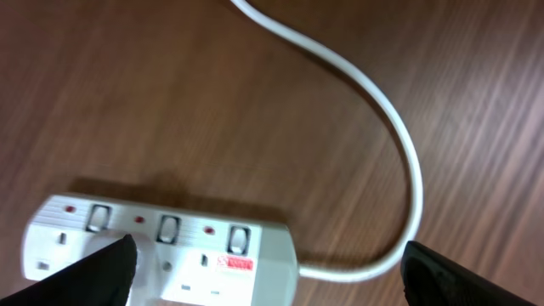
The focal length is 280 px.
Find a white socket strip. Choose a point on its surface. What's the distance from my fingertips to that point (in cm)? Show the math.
Where the fingertips would meet: pixel (268, 253), depth ≈ 9.5 cm
White socket strip: pixel (216, 260), depth ≈ 20.7 cm
Forward = object depth − fingertip depth = 20.7 − 9.5 = 11.2 cm
Right of the fingertips ≈ -4.0 cm
Down from the fingertips ≈ 4.7 cm
Straight-line distance = √(forward² + right² + down²) = √(11.2² + (-4.0)² + 4.7²) = 12.8 cm
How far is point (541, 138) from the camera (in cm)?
23.1
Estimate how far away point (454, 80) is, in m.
0.229
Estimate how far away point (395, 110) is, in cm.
22.9
